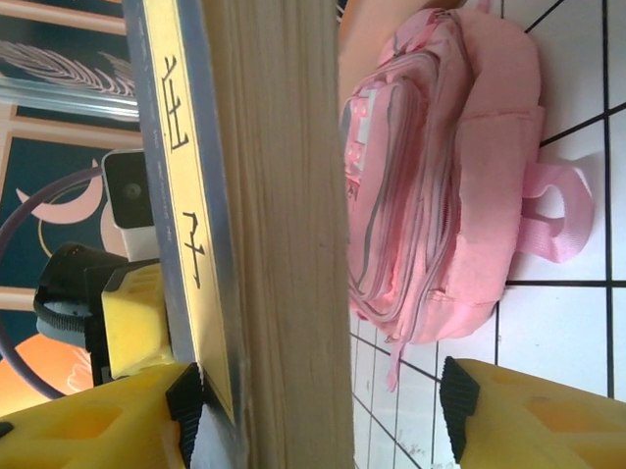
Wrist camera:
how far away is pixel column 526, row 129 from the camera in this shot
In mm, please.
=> 266 mm.
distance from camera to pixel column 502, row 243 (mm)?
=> 263 mm.
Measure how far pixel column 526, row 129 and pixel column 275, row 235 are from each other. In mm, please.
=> 262 mm.
